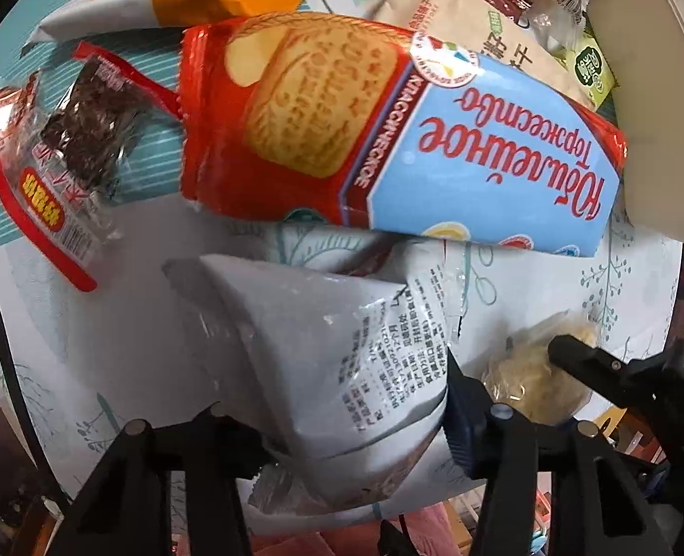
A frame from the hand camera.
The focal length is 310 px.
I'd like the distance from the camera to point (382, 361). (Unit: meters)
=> 0.075
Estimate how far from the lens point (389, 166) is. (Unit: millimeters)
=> 74
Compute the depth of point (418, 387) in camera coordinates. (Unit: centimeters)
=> 8.0
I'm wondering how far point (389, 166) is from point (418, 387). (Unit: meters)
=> 0.060
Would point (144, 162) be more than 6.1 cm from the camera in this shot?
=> Yes
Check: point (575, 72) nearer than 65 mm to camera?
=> No
